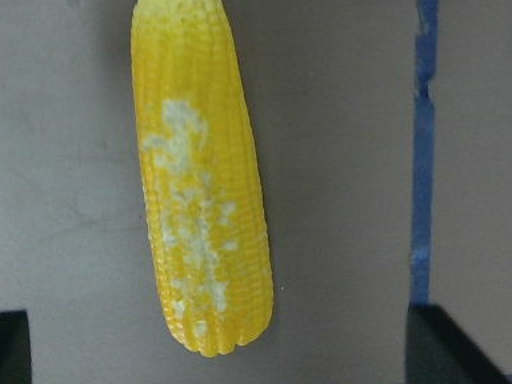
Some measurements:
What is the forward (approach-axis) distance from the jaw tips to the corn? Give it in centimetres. About 8.7 cm.
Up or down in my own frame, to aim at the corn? Up.
